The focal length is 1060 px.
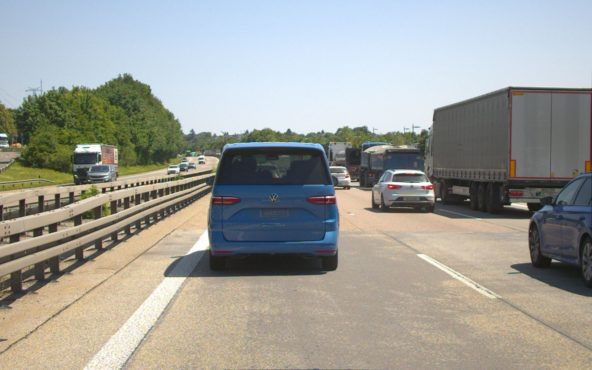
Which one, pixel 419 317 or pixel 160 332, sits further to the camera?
pixel 419 317

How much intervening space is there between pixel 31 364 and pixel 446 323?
4055 mm

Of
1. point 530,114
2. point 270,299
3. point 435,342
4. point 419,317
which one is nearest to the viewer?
point 435,342

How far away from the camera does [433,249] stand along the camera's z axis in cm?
1922

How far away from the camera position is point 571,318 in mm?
10689

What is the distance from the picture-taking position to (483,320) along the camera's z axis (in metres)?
10.5

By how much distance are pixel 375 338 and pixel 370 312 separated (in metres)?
1.71

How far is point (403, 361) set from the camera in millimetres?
8227

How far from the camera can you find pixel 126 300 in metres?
12.3

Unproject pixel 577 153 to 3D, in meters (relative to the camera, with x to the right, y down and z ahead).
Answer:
(8.49, -0.84, 31.65)

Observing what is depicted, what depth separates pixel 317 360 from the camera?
27.3 ft

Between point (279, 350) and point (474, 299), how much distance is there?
394 cm

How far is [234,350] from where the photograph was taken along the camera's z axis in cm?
875

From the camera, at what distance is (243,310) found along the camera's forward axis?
11.2 meters

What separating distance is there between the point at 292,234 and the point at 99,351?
19.2 feet

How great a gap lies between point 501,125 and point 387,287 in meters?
21.8

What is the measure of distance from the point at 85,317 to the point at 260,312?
180cm

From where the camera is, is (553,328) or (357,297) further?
(357,297)

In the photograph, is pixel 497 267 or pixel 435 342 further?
pixel 497 267

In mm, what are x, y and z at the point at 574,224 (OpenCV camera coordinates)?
(3764, 578, 14154)

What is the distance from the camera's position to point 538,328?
1012cm

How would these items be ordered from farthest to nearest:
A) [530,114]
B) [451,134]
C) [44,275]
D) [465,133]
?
[451,134], [465,133], [530,114], [44,275]

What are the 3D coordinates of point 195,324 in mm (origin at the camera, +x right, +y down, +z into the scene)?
(-951, 1375, 10209)
